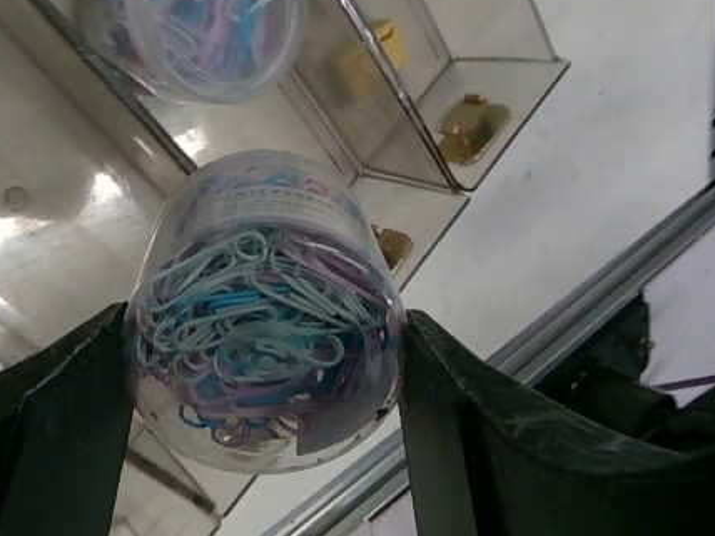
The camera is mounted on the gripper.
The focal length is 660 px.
Give me the range from the camera to pixel (283,19). (in cm) Round it. Format: JSON
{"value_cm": 21}
Which of pixel (304,419) and pixel (119,40) is at the greater distance from the camera? Format: JSON
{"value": "pixel (119,40)"}
depth of pixel (438,137)
(in cm) Round it. Format: JSON
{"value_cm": 31}
